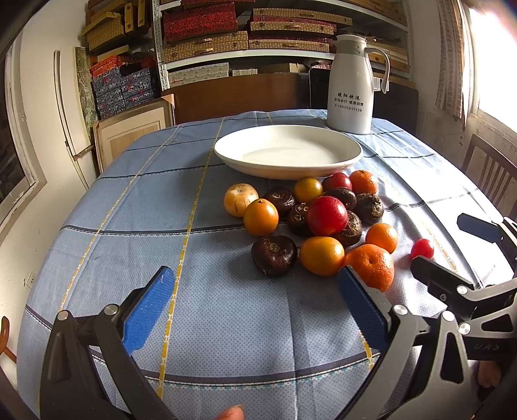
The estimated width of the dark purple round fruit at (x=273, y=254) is 40 mm.
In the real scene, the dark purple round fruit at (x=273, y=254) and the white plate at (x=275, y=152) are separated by 252 mm, point to point.
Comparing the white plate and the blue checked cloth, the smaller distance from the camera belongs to the blue checked cloth.
